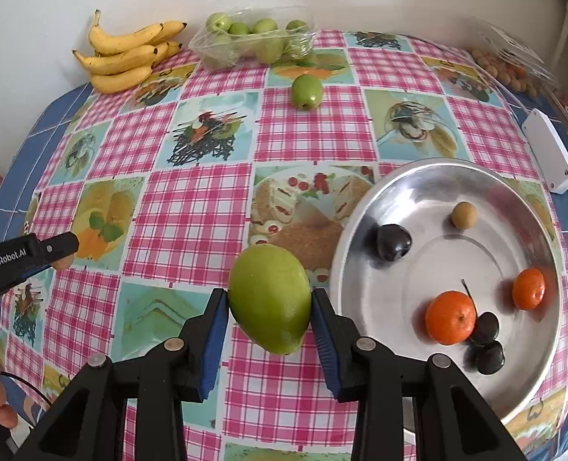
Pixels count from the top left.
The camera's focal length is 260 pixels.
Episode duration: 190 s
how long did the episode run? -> The episode ran for 190 s.
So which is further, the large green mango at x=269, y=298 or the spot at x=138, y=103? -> spot at x=138, y=103
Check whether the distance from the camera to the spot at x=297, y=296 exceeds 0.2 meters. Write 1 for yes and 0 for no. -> 0
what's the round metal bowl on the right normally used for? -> It's normally used for holding or mixing food.
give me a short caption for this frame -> Gripper at work over a fruit-covered table
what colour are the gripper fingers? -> The gripper fingers are black.
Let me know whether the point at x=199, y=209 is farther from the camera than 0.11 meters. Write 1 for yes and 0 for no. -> 1
